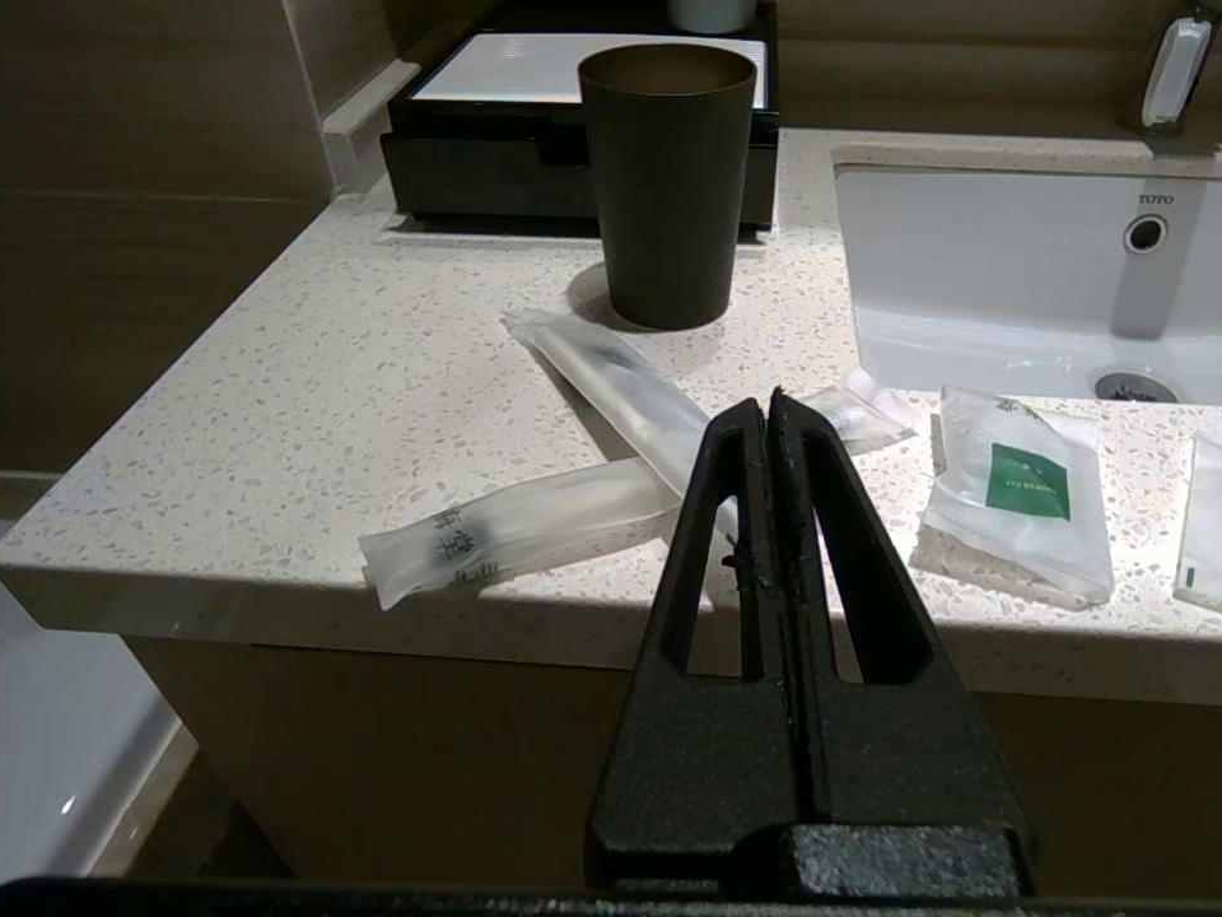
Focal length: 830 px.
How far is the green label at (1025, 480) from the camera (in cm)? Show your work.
Physical span ≈ 2.7 cm
Endpoints: (990, 476), (1067, 486)
Span in the image = sqrt((1067 - 990)^2 + (486 - 476)^2) = 78 px
Depth = focal length * physical span / span in the image = 830 * 2.7 / 78 = 28.7 cm
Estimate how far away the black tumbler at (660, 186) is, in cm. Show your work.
Physical span ≈ 6.4 cm
Endpoints: (593, 186), (742, 186)
Span in the image = 742 - 593 = 149 px
Depth = focal length * physical span / span in the image = 830 * 6.4 / 149 = 35.7 cm
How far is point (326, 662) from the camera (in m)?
0.31
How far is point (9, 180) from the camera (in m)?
0.52
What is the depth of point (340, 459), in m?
0.33
